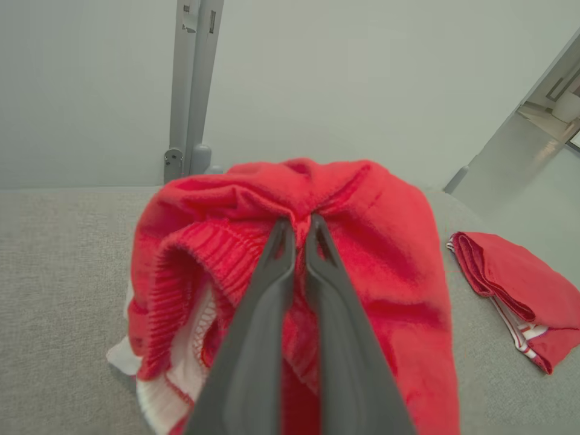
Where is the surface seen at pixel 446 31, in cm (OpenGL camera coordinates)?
(35.6, 42.5, -64.1)

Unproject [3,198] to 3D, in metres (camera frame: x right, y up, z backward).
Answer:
(-0.282, 0.019, -0.278)

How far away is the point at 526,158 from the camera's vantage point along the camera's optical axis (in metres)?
2.363

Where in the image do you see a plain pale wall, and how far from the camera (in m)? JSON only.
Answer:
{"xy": [55, 90], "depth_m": 0.456}

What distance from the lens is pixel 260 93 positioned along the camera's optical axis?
60.5 centimetres

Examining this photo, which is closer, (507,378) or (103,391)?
(103,391)

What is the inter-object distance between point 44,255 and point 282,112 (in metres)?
0.526

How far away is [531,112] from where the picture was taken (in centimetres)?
372.8

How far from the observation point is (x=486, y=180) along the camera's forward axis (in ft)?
5.851

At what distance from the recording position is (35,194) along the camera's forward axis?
0.294 m

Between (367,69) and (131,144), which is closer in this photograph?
(131,144)

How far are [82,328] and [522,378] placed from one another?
1.379 feet

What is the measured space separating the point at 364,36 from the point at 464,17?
0.257 m

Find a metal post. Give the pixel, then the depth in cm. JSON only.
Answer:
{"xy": [194, 90], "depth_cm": 55.2}

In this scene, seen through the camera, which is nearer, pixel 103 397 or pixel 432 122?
pixel 103 397

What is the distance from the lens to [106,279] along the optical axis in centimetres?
24.2

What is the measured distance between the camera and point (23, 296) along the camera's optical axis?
213 millimetres

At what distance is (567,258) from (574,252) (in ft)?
0.436

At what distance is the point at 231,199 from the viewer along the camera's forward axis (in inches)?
4.16
